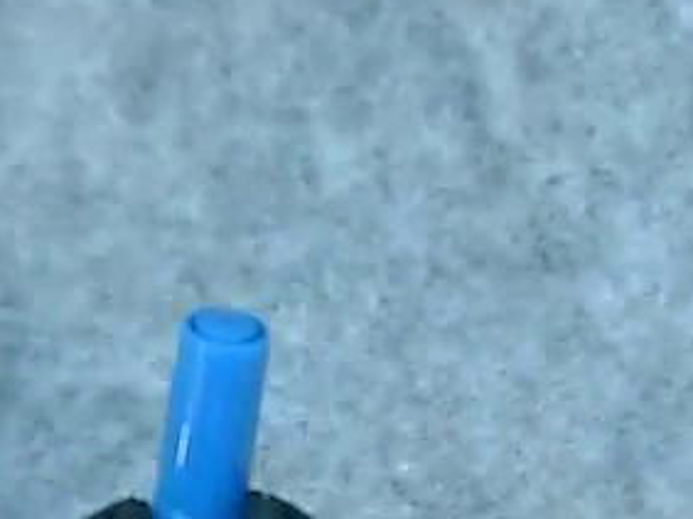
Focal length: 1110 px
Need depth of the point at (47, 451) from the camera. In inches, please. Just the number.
6.7
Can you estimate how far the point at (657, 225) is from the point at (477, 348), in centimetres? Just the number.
3.0
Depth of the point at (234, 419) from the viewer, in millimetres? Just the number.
118
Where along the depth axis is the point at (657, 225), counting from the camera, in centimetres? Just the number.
15.8
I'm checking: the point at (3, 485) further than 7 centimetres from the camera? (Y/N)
Y
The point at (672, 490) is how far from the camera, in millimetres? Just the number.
169
